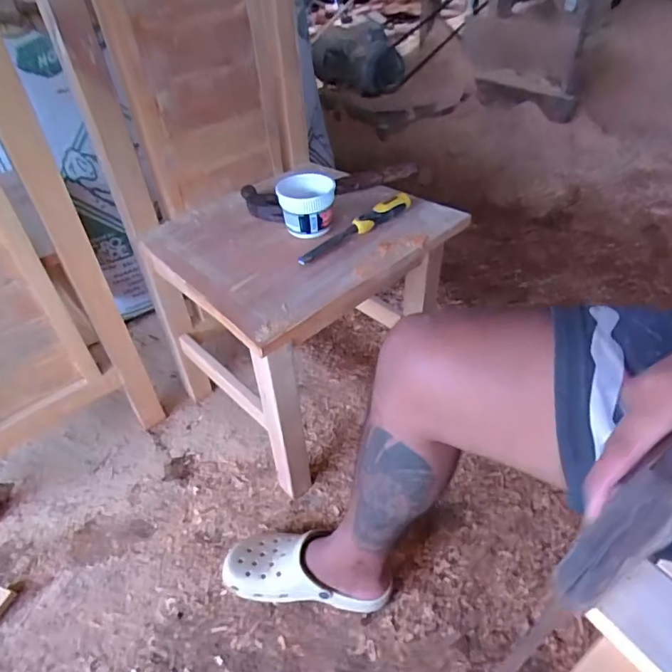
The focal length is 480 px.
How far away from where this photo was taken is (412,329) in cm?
48.7

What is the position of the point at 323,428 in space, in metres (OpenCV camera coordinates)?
(-0.027, 0.204, 1.062)

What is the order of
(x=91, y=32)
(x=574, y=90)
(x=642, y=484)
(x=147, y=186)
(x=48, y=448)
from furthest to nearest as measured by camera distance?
1. (x=574, y=90)
2. (x=48, y=448)
3. (x=147, y=186)
4. (x=91, y=32)
5. (x=642, y=484)

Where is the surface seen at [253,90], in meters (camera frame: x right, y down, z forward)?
(-0.156, -0.466, 0.915)

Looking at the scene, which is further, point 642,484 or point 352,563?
point 352,563

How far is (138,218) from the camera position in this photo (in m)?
0.860

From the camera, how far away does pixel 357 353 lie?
1.252 m

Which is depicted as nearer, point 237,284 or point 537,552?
point 237,284

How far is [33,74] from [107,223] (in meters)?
0.330

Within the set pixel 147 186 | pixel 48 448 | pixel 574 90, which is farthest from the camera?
pixel 574 90

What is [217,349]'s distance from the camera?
1069mm

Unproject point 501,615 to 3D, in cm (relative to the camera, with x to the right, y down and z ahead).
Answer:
(26.3, 44.4, 76.8)

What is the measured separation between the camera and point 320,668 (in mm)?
723

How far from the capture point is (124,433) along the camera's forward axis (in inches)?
42.51

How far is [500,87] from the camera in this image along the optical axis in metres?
2.361

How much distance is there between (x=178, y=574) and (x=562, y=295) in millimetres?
1199

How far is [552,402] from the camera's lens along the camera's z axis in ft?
1.392

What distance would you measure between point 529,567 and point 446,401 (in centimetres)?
53.8

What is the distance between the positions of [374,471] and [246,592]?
1.190 feet

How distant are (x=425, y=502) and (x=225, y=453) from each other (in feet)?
1.829

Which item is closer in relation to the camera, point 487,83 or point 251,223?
point 251,223

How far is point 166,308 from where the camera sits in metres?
0.996

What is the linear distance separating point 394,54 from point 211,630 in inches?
106.82
